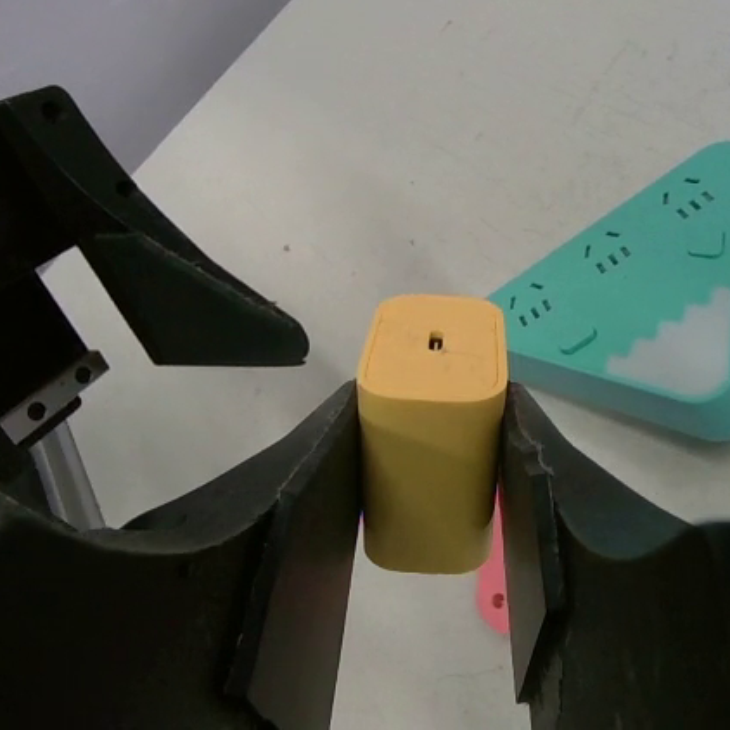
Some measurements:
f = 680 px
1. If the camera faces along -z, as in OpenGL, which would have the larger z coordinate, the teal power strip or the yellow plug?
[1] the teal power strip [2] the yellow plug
[2]
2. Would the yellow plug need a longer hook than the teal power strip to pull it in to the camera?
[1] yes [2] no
[2]
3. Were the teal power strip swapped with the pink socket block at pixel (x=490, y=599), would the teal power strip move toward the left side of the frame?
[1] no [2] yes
[2]
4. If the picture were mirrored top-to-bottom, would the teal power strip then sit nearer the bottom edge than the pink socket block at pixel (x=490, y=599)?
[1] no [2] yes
[2]
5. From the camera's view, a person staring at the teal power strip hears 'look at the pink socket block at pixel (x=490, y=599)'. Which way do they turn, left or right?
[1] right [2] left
[2]
